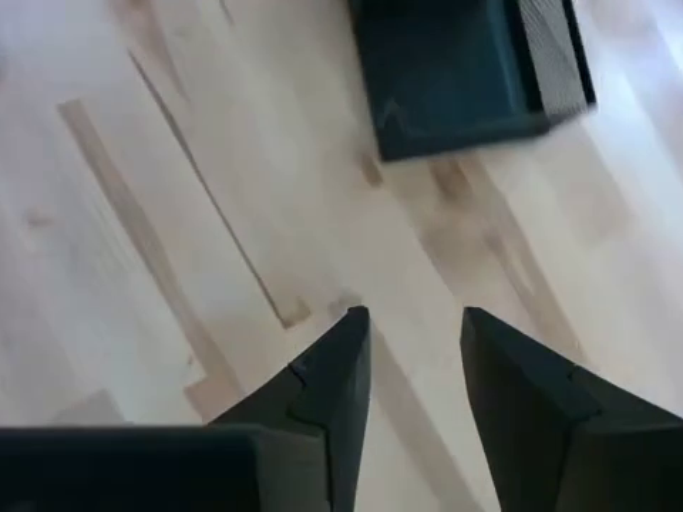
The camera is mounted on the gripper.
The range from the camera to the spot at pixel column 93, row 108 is 246 millimeters.
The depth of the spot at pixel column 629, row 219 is 274 millimeters.
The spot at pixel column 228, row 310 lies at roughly 244 millimeters from the camera.
